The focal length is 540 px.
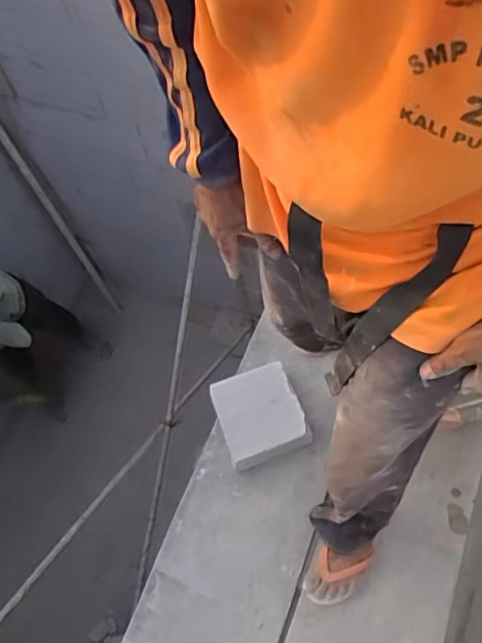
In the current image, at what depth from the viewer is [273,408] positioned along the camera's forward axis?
126.6cm

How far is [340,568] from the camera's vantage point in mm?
1058

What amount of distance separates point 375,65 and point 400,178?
6.3 centimetres

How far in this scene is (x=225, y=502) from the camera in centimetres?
123.0

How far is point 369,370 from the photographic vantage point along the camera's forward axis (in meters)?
0.562

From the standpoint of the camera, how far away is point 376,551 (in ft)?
3.623

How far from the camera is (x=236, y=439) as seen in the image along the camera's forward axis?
1.235 metres

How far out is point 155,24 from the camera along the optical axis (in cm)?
49.6

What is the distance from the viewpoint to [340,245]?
465 millimetres

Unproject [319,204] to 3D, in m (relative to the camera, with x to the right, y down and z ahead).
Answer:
(0.058, -0.074, 0.380)

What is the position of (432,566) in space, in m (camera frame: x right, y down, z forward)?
(0.421, 0.542, 1.060)

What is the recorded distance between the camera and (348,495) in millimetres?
713

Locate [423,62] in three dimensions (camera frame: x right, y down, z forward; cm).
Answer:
(7.3, -9.7, 21.8)
